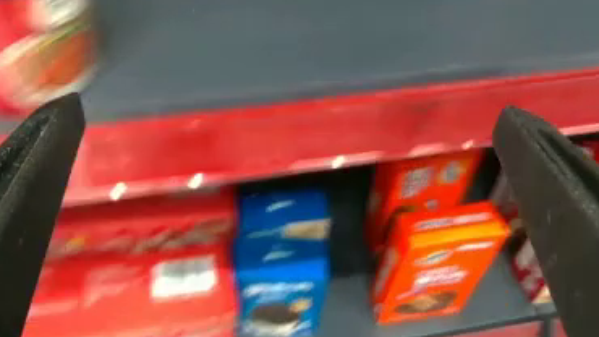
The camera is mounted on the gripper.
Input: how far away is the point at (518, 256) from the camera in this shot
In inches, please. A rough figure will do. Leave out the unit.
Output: 28
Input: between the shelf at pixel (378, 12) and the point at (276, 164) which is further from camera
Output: shelf at pixel (378, 12)
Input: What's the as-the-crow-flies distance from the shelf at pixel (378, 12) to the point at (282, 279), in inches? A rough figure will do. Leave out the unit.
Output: 11
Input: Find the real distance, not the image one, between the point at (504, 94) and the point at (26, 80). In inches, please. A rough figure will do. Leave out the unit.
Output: 10
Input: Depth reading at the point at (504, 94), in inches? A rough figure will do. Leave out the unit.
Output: 12
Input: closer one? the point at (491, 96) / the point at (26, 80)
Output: point at (26, 80)
